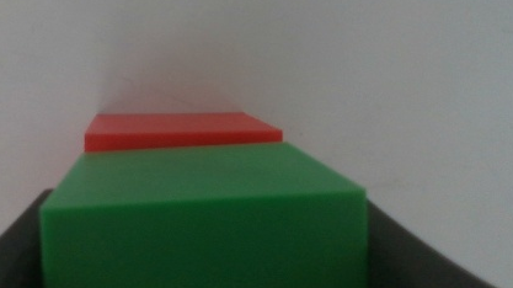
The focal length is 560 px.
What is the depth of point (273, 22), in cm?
18.8
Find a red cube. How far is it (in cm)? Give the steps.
Pixel: (182, 129)
Edge pixels: (85, 134), (266, 124)
Apparent span = sqrt((266 - 85)**2 + (134 - 124)**2) = 181 px
Real span ~ 5.6 cm
Distance = focal length * real span / apparent span = 560 * 5.6 / 181 = 17.3 cm
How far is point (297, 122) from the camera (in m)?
0.19
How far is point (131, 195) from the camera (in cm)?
9.5
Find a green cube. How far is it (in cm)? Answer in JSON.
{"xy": [203, 224], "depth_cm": 9.0}
